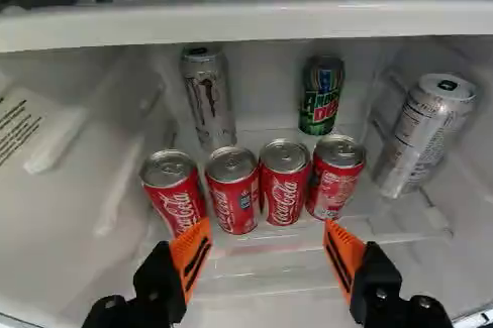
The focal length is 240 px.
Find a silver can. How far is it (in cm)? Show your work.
Pixel: (202, 62)
Edge pixels: (188, 101), (229, 91)
Apparent size = √((229 - 188)² + (101 - 91)²) = 42 px
True size ≈ 5.8 cm
Distance from the camera = focal length · true size / apparent size = 240 · 5.8 / 42 = 33.1 cm
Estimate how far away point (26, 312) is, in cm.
15.5
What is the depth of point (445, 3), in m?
0.12
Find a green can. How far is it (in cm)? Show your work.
Pixel: (323, 72)
Edge pixels: (317, 134), (325, 56)
Apparent size = √((325 - 317)² + (134 - 56)²) = 78 px
True size ≈ 12.3 cm
Distance from the camera = focal length · true size / apparent size = 240 · 12.3 / 78 = 37.8 cm
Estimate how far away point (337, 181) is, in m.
0.26
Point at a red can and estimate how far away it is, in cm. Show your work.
Pixel: (169, 173)
Edge pixels: (151, 202), (197, 178)
Apparent size = √((197 - 151)² + (202 - 178)²) = 52 px
True size ≈ 5.1 cm
Distance from the camera = focal length · true size / apparent size = 240 · 5.1 / 52 = 23.5 cm
